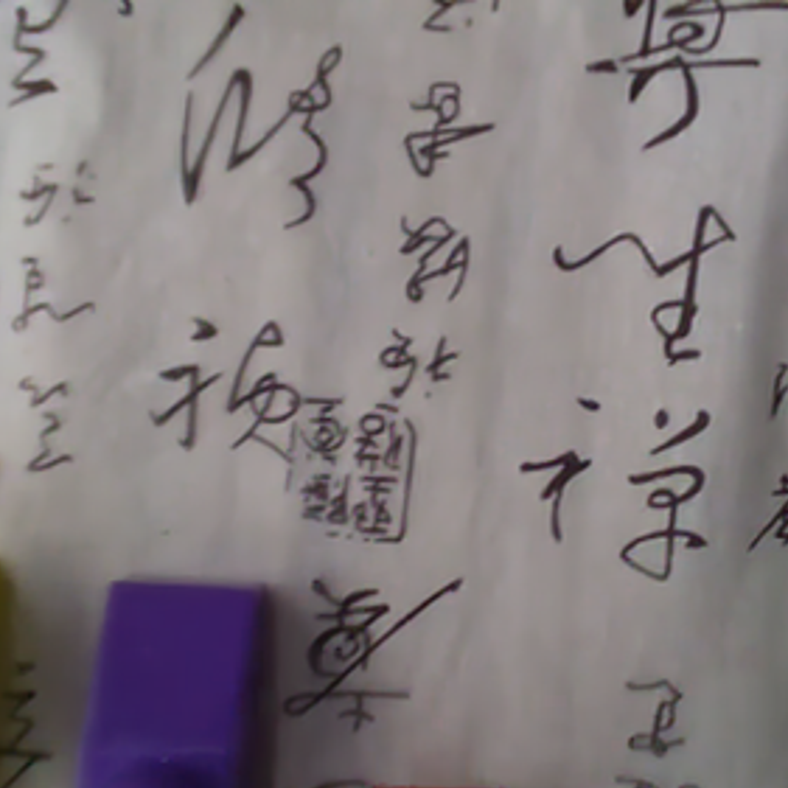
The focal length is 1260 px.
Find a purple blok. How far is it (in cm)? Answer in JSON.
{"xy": [164, 744], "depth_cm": 25.1}
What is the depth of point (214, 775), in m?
0.250
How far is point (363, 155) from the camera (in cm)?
28.3
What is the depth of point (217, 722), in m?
0.254
